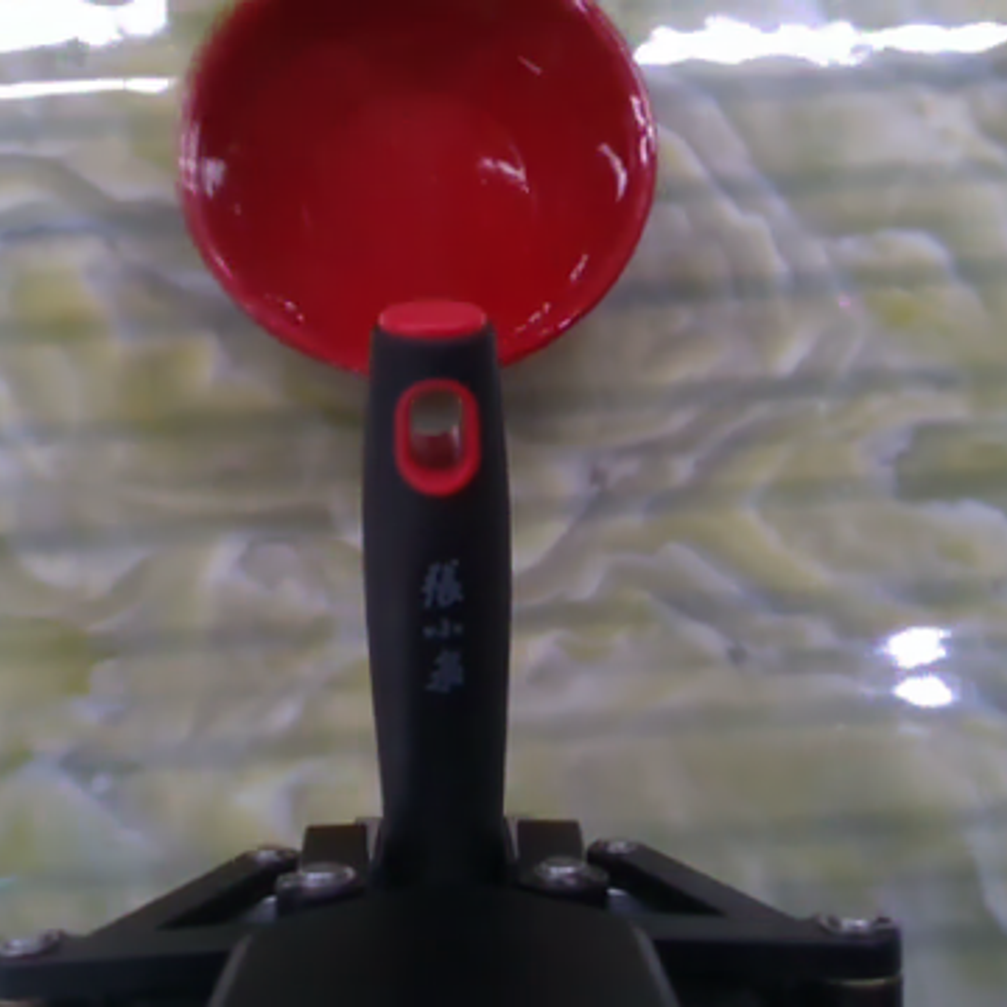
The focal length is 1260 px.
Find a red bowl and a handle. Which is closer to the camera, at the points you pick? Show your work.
Red bowl: pixel (418, 144), depth ≈ 47.5 cm
Handle: pixel (437, 809), depth ≈ 14.6 cm
Comparison: 14.6 < 47.5
Answer: handle
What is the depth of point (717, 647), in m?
0.457
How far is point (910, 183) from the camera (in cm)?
48.6
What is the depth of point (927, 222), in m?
0.484
